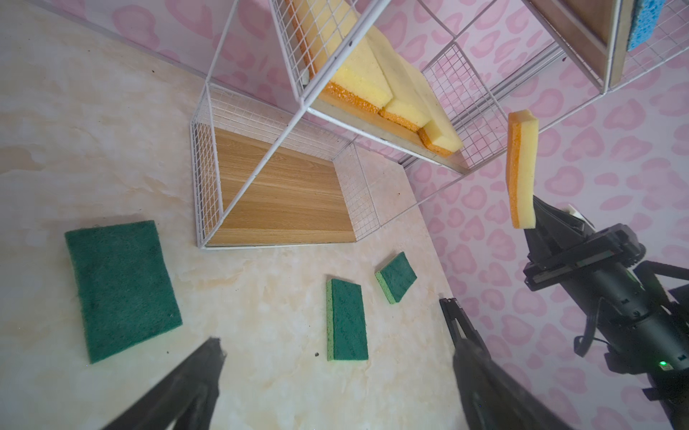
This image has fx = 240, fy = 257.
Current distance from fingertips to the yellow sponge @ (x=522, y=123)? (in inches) Measured at the fingertips, my distance to the yellow sponge @ (x=522, y=123) is 10.8 in.
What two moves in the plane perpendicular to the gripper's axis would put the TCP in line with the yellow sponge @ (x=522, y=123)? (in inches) The alignment correction needed for the yellow sponge @ (x=522, y=123) in gripper coordinates is 7.5 in right and 2.2 in up.
